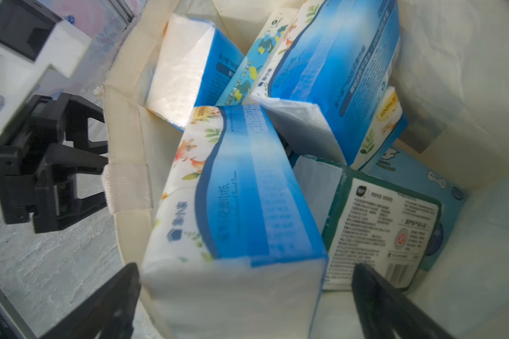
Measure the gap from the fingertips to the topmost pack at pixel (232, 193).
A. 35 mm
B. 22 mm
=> A.
